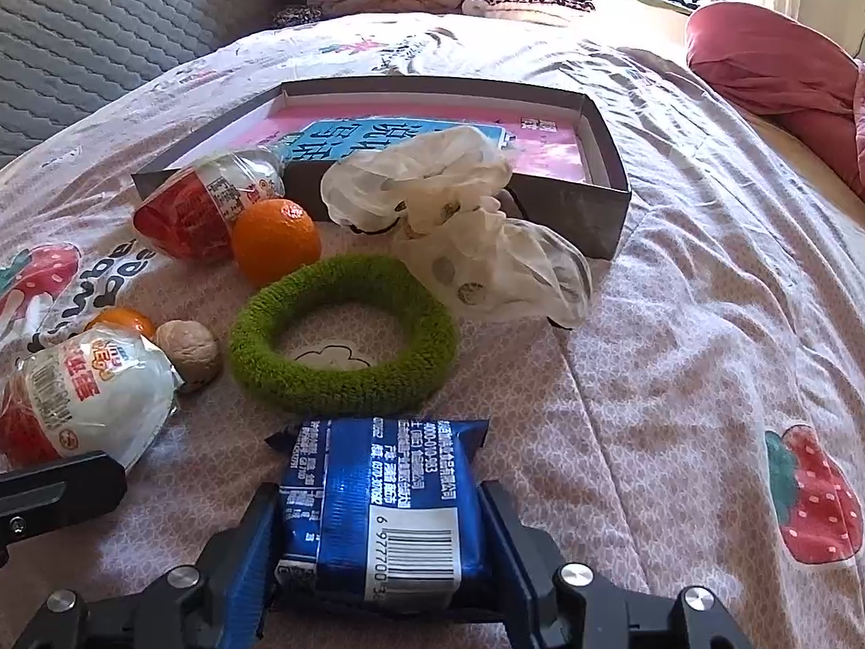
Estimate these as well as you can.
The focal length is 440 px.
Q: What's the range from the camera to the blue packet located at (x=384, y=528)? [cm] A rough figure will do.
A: 10
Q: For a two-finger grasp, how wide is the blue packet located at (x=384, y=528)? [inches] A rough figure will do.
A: 2
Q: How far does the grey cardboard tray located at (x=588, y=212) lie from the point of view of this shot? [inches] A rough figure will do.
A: 7
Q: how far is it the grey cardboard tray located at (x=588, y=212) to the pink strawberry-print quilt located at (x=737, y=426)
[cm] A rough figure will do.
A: 12
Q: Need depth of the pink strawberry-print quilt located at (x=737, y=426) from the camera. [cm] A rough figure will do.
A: 12
